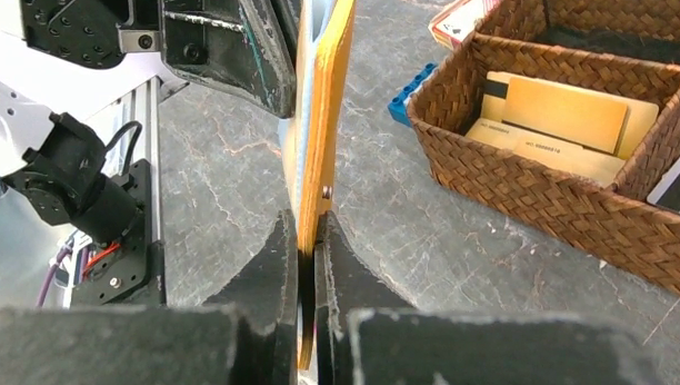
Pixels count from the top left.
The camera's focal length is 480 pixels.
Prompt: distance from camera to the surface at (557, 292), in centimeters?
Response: Depth: 31.8 cm.

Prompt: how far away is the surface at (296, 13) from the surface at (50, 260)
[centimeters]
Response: Straight line: 54.5 cm.

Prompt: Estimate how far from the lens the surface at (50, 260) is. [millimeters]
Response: It's about 561 mm away.

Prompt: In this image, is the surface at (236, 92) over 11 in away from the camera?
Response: no

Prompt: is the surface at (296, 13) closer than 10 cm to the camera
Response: no

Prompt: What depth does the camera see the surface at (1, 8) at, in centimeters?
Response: It's about 27.1 cm away.

